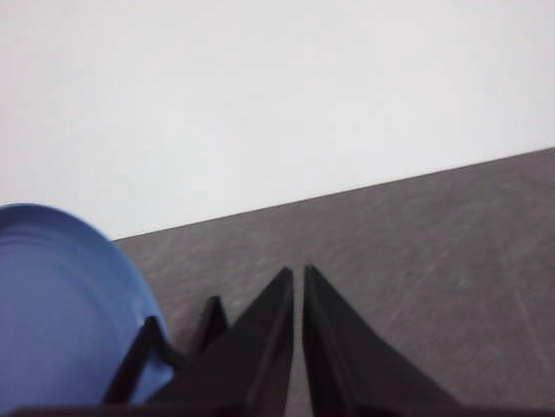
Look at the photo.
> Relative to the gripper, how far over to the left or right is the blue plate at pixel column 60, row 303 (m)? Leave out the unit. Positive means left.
0.172
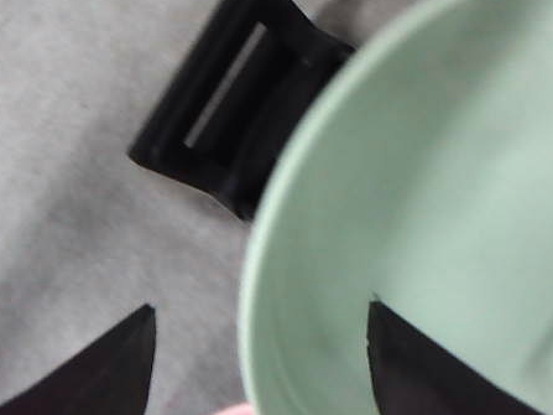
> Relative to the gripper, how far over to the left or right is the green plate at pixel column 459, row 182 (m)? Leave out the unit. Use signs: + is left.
-0.071
